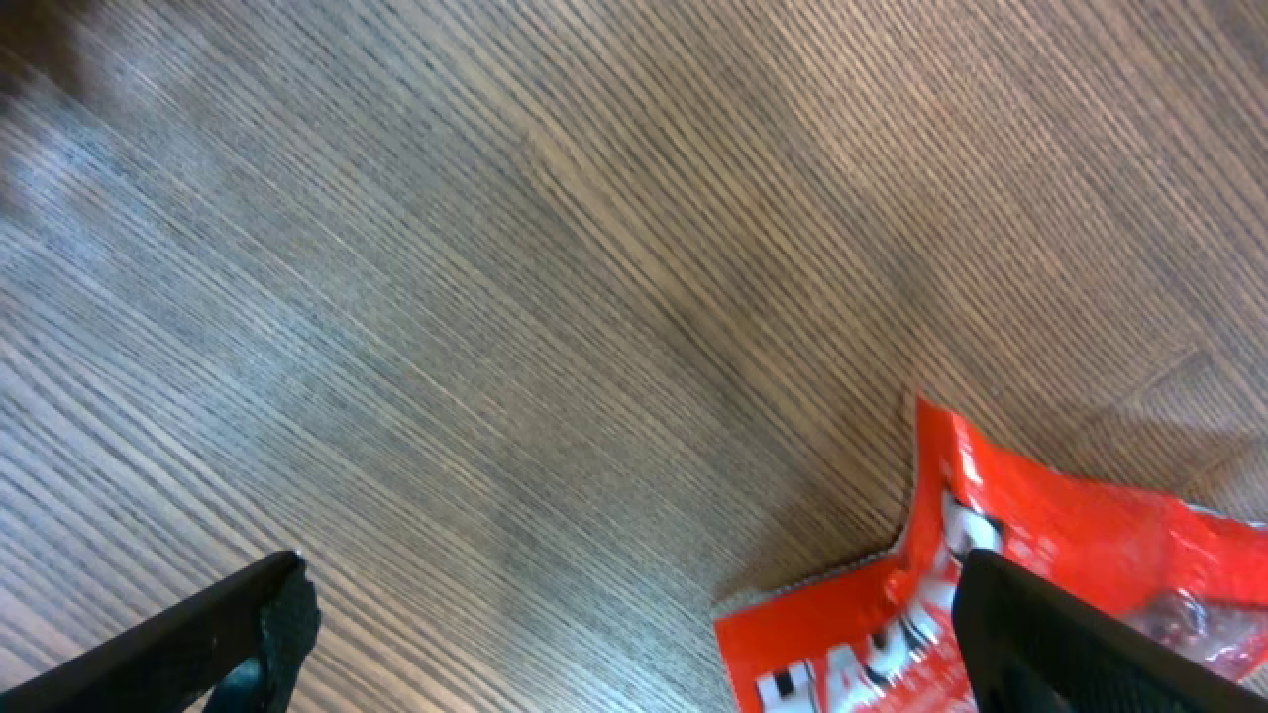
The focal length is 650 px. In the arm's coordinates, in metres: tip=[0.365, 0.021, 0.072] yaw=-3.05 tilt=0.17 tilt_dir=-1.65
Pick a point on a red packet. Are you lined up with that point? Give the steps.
Red packet: at (839, 650)
Where the gripper would land: (624, 393)
Error right in the image: about 0.061 m
Error up in the image: about -0.073 m
Image right, in the arm's axes = (cos(yaw), sin(yaw)) = (cos(-3.05), sin(-3.05)) = (-0.996, -0.091)
Image up, in the arm's axes = (-sin(yaw), cos(yaw)) = (0.091, -0.996)
Move = error right * image right + error up * image up = 0.061 * (-0.996, -0.091) + (-0.073) * (0.091, -0.996) = (-0.067, 0.067) m
Goal = tip + move = (0.365, 0.021) + (-0.067, 0.067) = (0.298, 0.088) m
Length of the move = sqrt((-0.067)^2 + 0.067^2) = 0.095 m
Lined up (within 0.02 m)? 0.095 >= 0.02, so no
